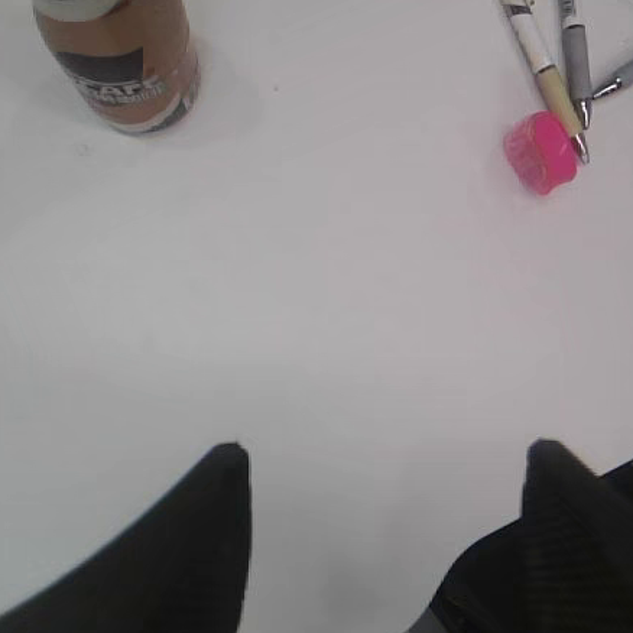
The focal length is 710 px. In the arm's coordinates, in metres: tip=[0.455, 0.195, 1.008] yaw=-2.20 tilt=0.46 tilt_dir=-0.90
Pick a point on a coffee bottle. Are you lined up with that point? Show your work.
Coffee bottle: at (119, 36)
Spot straight below the gripper: (318, 401)
Error right in the picture ≈ -0.082 m
Error up in the picture ≈ 0.141 m
Picture right, in the arm's axes = (cos(yaw), sin(yaw)) = (cos(-2.20), sin(-2.20)) = (-0.589, -0.808)
Picture up, in the arm's axes = (-sin(yaw), cos(yaw)) = (0.808, -0.589)
Move = error right × picture right + error up × picture up = -0.082 × (-0.589, -0.808) + 0.141 × (0.808, -0.589) = (0.162, -0.017) m
Goal = tip + move = (0.455, 0.195) + (0.162, -0.017) = (0.617, 0.178) m
Distance to move = √(0.162² + (-0.017)²) = 0.163 m
Lined up (within 0.02 m)? 0.163 ≥ 0.02, so no
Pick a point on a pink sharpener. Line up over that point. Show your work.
Pink sharpener: at (536, 145)
Spot straight below the gripper: (318, 401)
Error right in the picture ≈ 0.104 m
Error up in the picture ≈ 0.129 m
Picture right, in the arm's axes = (cos(yaw), sin(yaw)) = (cos(-2.20), sin(-2.20)) = (-0.589, -0.808)
Picture up, in the arm's axes = (-sin(yaw), cos(yaw)) = (0.808, -0.589)
Move = error right × picture right + error up × picture up = 0.104 × (-0.589, -0.808) + 0.129 × (0.808, -0.589) = (0.043, -0.160) m
Goal = tip + move = (0.455, 0.195) + (0.043, -0.160) = (0.498, 0.035) m
Distance to move = √(0.043² + (-0.160)²) = 0.166 m
Lined up before the move (within 0.02 m)? 0.166 ≥ 0.02, so no
